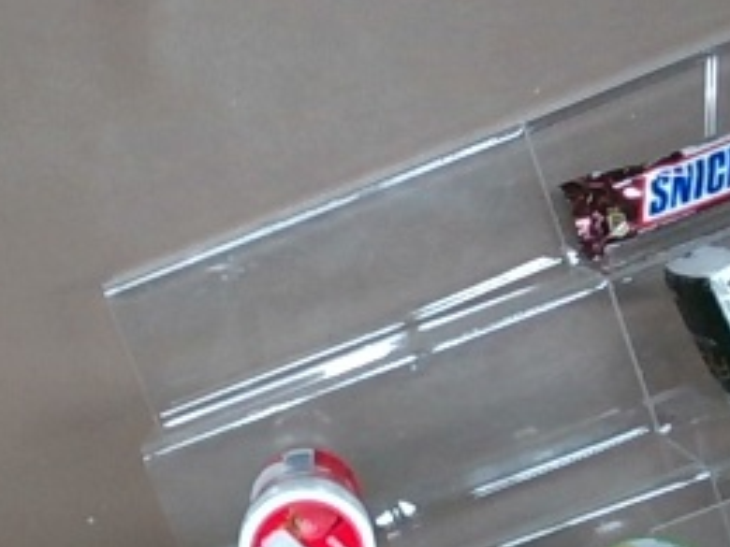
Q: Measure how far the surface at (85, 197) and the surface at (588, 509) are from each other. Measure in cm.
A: 30.4
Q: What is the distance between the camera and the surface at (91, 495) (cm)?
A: 58.0
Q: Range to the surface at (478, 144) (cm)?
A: 57.6
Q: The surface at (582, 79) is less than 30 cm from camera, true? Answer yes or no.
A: no
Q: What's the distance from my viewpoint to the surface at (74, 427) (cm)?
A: 57.7
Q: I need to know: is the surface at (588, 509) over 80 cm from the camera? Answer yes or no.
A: no
